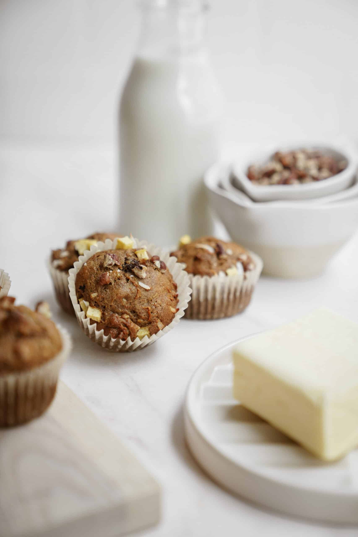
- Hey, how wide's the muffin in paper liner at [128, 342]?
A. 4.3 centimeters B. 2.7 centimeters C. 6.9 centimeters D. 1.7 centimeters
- C. 6.9 centimeters
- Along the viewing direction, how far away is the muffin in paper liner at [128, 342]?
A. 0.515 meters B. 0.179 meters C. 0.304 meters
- A. 0.515 meters
